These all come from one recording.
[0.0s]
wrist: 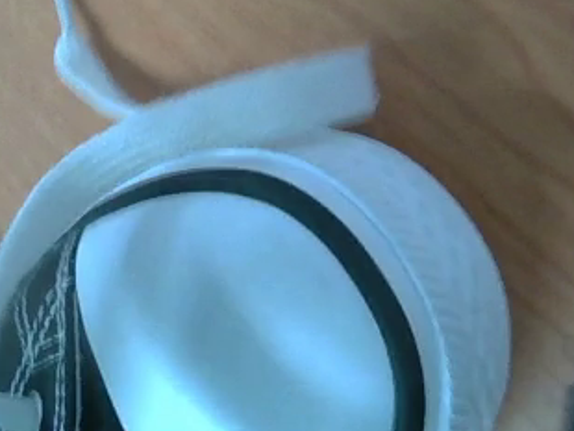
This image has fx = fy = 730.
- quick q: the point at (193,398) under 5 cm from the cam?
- No
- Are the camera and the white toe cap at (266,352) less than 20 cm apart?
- Yes
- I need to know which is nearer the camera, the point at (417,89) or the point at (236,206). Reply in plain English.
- That's the point at (236,206).
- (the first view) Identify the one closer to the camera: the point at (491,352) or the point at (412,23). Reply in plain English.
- The point at (491,352) sits closer.
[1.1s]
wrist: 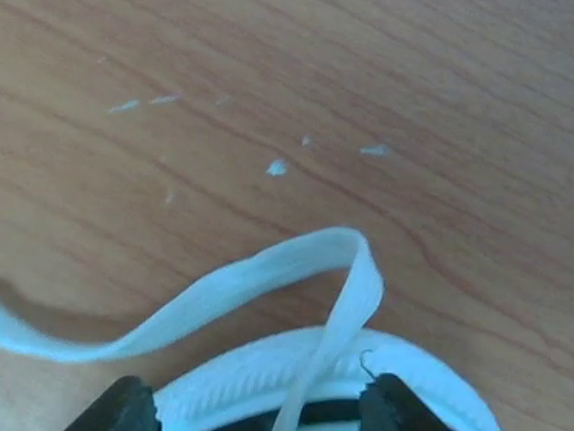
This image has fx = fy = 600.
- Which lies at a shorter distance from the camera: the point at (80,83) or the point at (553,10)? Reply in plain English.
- The point at (80,83) is closest.
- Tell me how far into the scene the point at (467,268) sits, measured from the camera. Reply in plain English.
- The point at (467,268) sits about 15.2 cm away.
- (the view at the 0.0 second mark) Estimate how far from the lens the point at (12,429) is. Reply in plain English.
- 12.2 cm.
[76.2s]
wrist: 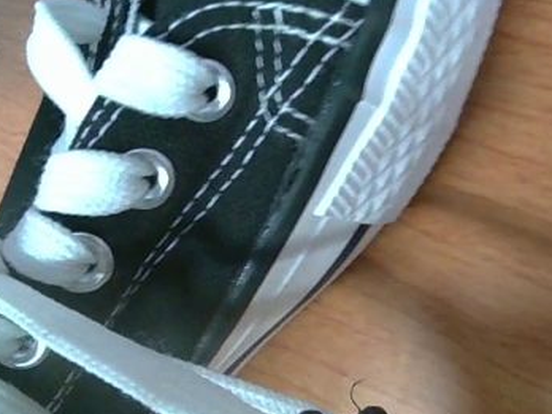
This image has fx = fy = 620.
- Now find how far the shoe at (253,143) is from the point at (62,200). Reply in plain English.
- roughly 3.1 cm
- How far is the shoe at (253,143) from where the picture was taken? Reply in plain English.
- Around 10.0 cm.
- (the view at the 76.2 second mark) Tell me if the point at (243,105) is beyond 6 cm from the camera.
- Yes
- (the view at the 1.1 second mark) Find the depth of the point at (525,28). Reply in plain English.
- Around 15.4 cm.
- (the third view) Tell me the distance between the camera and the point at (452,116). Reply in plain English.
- The depth is 10.5 cm.
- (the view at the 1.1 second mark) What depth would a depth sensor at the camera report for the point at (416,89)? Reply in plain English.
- Close to 14.9 cm.
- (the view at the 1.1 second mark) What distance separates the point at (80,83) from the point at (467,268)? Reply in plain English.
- Roughly 10.3 cm.
